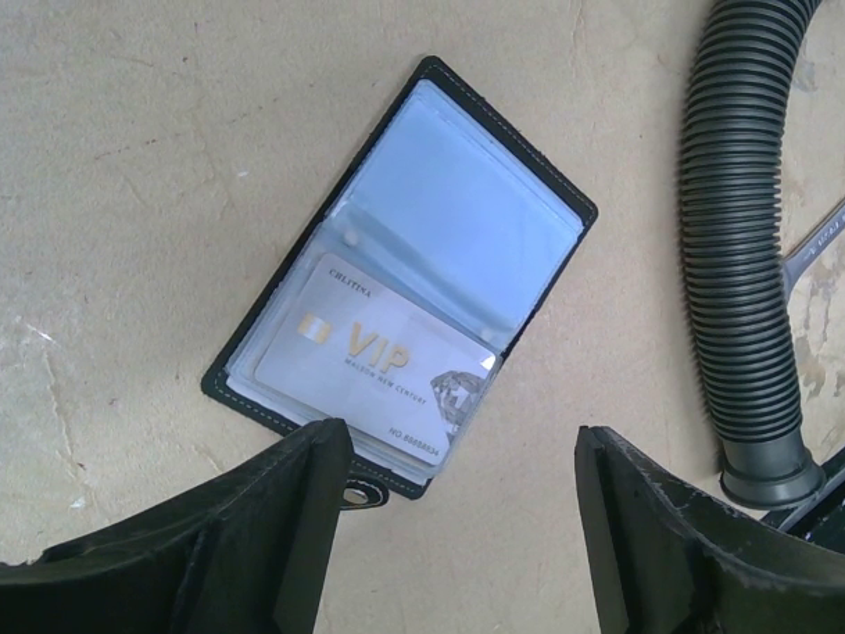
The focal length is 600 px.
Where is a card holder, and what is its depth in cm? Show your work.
Location: (547, 194)
Opposite edges: (310, 218), (508, 354)
Span in pixels = sqrt((508 - 310)**2 + (354 - 218)**2) = 240 px
Physical span ~ 10.2 cm
Depth = focal length * physical span / span in pixels = 600 * 10.2 / 240 = 25.5 cm
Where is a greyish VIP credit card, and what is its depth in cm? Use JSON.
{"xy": [373, 364], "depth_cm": 23.7}
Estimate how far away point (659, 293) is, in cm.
31.7
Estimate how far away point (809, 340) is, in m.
0.380
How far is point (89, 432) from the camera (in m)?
0.207
